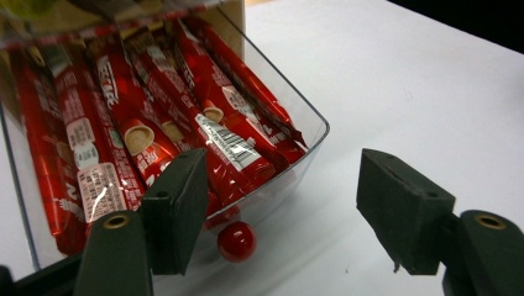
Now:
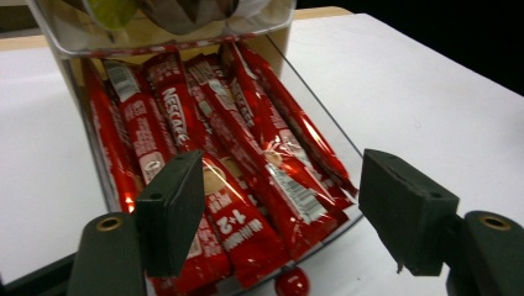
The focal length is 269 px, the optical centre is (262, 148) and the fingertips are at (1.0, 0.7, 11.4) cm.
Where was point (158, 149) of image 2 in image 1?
[86, 116]
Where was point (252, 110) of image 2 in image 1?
[192, 71]
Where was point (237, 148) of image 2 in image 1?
[173, 108]
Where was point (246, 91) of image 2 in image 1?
[185, 54]
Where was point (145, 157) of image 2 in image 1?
[72, 124]
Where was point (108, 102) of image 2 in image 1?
[33, 76]
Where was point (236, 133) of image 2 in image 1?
[171, 93]
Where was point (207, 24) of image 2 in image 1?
out of view
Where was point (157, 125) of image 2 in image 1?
[89, 94]
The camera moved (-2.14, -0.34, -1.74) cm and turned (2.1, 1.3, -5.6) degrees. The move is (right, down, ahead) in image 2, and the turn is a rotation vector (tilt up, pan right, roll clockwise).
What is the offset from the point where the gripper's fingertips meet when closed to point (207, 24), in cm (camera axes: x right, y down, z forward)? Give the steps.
Same point in image 1: out of view, so can't triangulate
Depth ≈ 13.2 cm
Right of the camera = (x - centre x) × depth / focal length = (207 - 262) × 13.2 / 269 = -2.7 cm
Down from the camera = (y - centre y) × depth / focal length = (24 - 148) × 13.2 / 269 = -6.1 cm
Offset = (right, down, depth) - fingertips = (-2.7, -6.1, 13.2) - (1.0, 0.7, 11.4) = (-3.7, -6.8, 1.8) cm
Between the fingers? no
